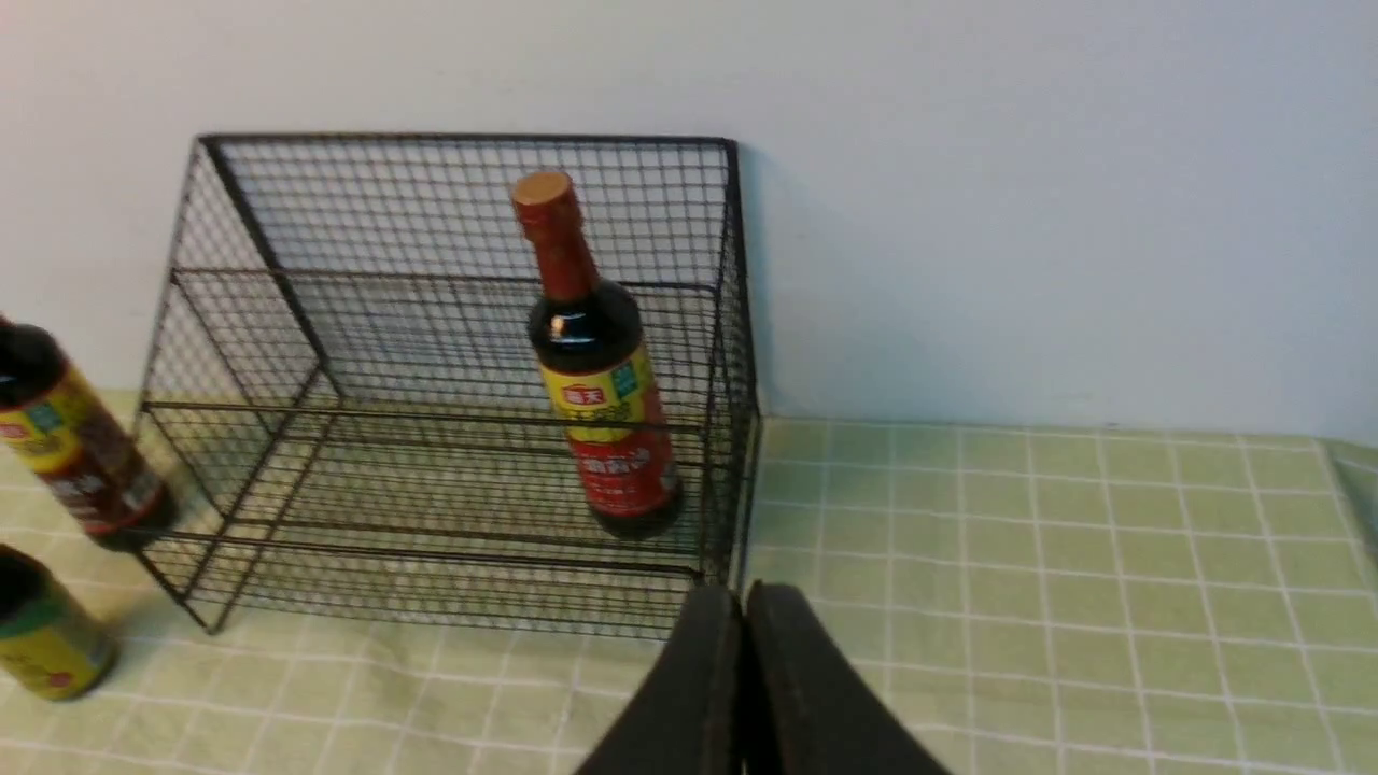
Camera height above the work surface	539 mm
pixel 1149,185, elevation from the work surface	207 mm
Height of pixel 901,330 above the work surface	92 mm
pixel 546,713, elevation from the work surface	0 mm
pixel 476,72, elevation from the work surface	296 mm
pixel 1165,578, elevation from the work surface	0 mm
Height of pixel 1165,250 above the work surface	161 mm
